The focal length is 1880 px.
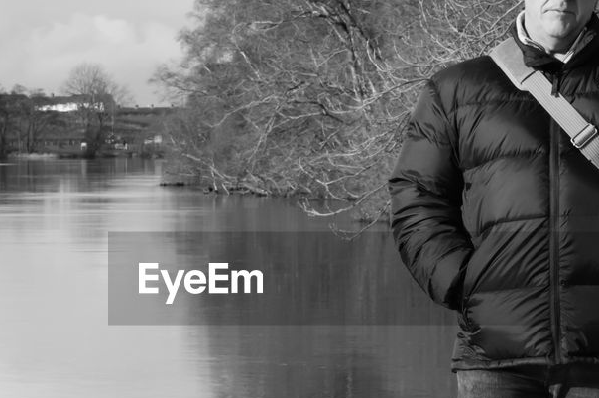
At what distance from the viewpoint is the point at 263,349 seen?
732 inches

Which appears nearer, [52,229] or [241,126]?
[52,229]

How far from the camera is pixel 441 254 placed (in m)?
4.23

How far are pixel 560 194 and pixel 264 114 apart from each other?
3969 centimetres

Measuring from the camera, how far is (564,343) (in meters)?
4.13

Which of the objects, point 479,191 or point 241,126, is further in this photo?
point 241,126

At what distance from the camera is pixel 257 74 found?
115 feet

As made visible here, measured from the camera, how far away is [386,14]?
115ft

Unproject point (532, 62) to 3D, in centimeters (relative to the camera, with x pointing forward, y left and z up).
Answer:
(425, -52, 31)

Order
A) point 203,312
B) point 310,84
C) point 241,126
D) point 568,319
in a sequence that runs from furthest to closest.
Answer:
1. point 241,126
2. point 310,84
3. point 203,312
4. point 568,319

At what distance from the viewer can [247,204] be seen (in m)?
56.0

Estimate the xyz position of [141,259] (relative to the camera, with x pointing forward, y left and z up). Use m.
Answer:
(31.42, 2.64, -1.01)

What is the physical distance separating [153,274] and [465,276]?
24.1m

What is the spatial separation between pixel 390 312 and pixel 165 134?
4974 centimetres

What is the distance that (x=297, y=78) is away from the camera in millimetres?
36190

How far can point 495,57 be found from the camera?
4.28m

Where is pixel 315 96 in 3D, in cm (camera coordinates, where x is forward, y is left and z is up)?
(3658, -32, 197)

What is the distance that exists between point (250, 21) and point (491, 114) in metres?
41.0

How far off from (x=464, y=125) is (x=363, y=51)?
108 feet

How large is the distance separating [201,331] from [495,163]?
54.3 ft

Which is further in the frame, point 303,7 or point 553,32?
point 303,7

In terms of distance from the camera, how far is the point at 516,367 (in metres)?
4.20

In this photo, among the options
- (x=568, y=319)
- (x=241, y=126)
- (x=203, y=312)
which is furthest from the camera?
(x=241, y=126)
